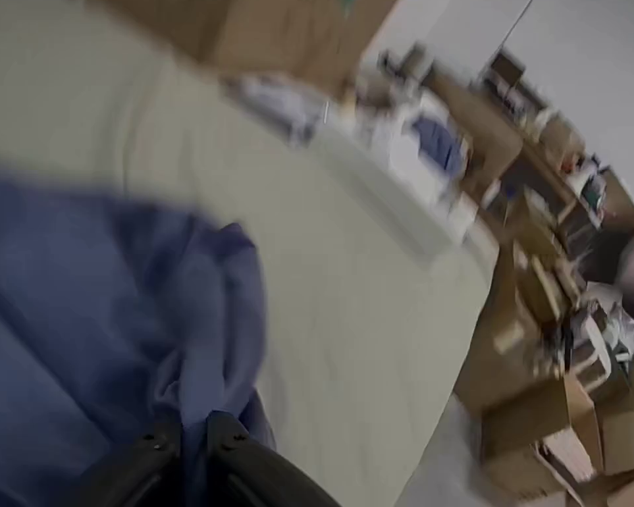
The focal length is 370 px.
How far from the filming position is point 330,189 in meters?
0.511

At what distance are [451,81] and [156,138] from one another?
1411 mm

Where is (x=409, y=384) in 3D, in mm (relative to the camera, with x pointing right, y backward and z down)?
(96, -354, 124)

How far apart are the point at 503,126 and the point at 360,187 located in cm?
111.5

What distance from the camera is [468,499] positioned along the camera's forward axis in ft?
3.390

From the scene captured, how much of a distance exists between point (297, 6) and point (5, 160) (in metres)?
0.600

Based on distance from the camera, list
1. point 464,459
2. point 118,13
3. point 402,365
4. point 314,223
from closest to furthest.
1. point 402,365
2. point 314,223
3. point 118,13
4. point 464,459

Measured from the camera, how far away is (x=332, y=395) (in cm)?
28.5

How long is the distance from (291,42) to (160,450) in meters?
0.777

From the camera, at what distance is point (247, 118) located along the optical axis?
518 millimetres

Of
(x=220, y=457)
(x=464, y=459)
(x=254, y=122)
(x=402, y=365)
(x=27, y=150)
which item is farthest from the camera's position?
(x=464, y=459)

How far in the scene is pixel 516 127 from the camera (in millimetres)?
1428

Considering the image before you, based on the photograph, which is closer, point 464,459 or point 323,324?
point 323,324

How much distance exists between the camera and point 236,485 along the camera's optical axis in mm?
71

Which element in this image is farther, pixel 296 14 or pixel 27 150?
pixel 296 14

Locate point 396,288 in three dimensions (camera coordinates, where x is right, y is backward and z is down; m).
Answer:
(0.096, -0.447, 0.041)

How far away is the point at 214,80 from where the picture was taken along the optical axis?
0.557 m

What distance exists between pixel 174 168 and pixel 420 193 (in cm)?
35.4

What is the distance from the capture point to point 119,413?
0.154 metres

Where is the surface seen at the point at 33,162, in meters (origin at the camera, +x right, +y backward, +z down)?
(-0.227, -0.239, -0.079)

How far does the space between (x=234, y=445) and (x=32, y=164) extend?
287 mm

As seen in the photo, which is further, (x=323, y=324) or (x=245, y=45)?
(x=245, y=45)

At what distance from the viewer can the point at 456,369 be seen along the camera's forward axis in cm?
43.0
